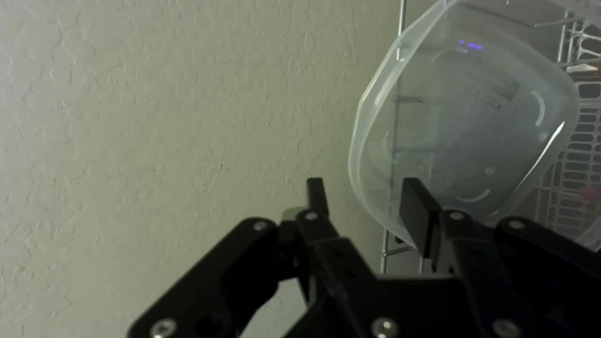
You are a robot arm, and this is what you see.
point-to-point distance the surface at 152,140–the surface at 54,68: 3.3 inches.
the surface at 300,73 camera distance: 14.4 inches.
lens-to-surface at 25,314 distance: 10.5 inches.
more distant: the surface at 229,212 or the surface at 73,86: The surface at 229,212.
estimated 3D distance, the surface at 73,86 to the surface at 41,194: 3.3 inches.
